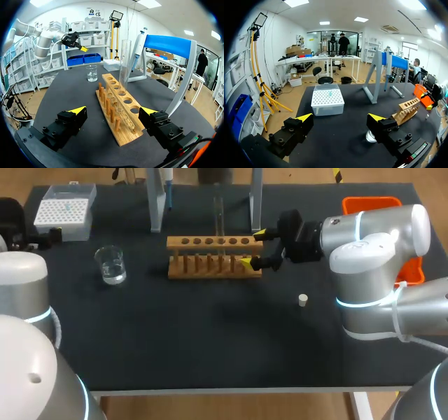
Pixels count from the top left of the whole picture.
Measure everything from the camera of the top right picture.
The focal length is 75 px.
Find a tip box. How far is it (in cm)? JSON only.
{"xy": [327, 101], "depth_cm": 28.4}
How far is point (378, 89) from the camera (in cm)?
34.2
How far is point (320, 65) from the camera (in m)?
3.555
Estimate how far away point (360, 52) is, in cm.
524.7
